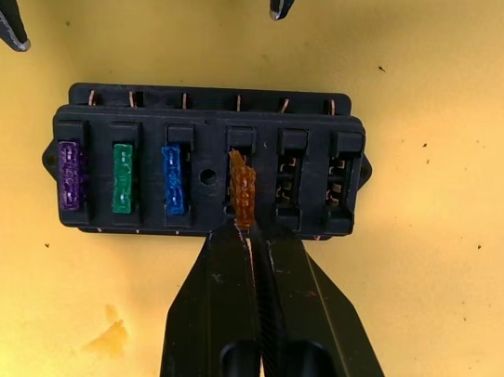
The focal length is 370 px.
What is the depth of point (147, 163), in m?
0.11
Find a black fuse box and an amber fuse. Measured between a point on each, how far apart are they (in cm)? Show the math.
Black fuse box: pixel (203, 210), depth ≈ 11.5 cm
Amber fuse: pixel (243, 188), depth ≈ 10.6 cm
Difference in the image plane ≈ 1.4 cm
Depth difference = 11.5 - 10.6 = 0.9 cm
Distance = sqrt(difference in the image plane^2 + depth difference^2) = sqrt(1.4^2 + 0.9^2) = 1.7 cm
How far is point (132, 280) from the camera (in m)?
0.14
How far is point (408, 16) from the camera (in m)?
0.12
